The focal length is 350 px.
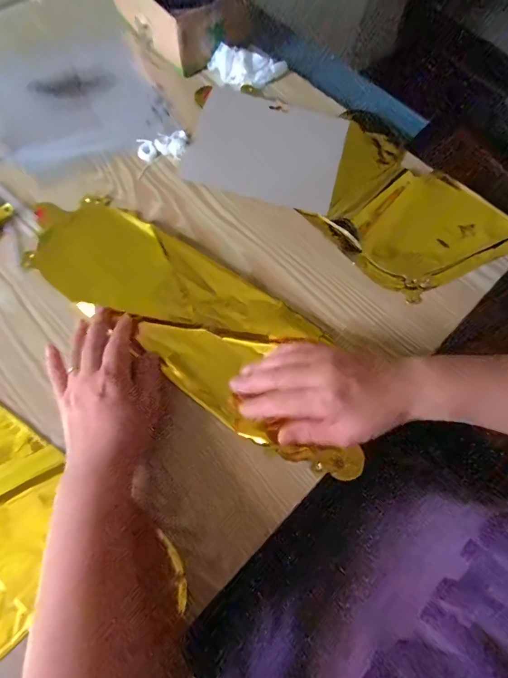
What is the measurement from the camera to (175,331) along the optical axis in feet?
1.168

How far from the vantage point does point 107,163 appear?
0.437m

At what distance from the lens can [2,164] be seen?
0.444m

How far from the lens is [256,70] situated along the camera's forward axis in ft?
1.620

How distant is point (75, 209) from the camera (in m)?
0.413

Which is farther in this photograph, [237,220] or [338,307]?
[237,220]

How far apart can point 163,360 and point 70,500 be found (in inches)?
5.76

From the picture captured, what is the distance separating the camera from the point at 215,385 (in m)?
0.343

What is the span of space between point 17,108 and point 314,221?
0.460 metres

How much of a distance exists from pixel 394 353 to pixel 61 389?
327mm

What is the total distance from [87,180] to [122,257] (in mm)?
128

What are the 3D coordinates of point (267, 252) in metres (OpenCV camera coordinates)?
(0.016, -0.102, 0.406)

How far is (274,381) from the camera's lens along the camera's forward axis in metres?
0.292

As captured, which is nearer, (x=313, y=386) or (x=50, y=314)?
(x=313, y=386)

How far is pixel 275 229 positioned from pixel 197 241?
3.74 inches

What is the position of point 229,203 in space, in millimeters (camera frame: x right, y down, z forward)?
(-30, -168, 431)

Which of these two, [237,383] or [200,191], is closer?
[237,383]

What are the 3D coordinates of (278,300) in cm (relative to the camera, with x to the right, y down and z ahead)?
(2.6, -4.1, 37.3)

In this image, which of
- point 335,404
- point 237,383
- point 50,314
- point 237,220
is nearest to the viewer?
point 335,404

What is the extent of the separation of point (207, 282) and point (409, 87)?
38.7 cm

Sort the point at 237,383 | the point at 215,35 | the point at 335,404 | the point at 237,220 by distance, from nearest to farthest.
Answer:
the point at 335,404 < the point at 237,383 < the point at 237,220 < the point at 215,35

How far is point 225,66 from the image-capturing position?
19.68 inches

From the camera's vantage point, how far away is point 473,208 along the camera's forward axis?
43.8 centimetres
